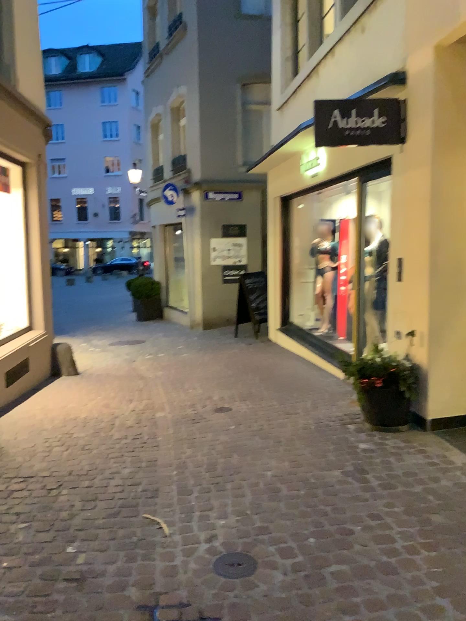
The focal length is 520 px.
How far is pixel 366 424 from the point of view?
4.12 meters

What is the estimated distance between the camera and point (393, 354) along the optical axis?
4500mm

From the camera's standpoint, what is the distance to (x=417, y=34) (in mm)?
3869

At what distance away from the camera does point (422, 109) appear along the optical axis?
12.9 ft

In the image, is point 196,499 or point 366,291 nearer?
point 196,499

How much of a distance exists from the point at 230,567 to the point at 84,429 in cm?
237

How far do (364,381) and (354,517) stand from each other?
5.00 feet

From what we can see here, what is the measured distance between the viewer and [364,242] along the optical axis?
16.2 feet

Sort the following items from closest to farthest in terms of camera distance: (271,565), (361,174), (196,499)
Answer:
(271,565), (196,499), (361,174)

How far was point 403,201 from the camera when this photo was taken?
4.21 metres

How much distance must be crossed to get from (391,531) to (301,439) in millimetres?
1428

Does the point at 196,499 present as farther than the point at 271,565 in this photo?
Yes

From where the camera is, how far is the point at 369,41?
169 inches

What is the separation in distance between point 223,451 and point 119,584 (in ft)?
5.34

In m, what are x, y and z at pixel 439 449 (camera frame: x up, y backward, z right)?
(-1.00, -3.57, 1.43)

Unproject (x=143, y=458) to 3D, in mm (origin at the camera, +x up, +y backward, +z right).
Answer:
(-1093, -3637, -627)

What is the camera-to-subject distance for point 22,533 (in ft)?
8.48

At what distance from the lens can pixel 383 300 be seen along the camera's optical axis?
15.4 feet

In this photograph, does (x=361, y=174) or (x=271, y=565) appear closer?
(x=271, y=565)

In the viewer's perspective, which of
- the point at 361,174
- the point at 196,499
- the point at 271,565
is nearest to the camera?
the point at 271,565

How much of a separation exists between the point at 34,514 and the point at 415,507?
206 centimetres

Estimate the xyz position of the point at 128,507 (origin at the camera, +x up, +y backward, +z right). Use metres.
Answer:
(-1.14, -2.88, -0.58)

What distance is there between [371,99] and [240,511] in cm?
337
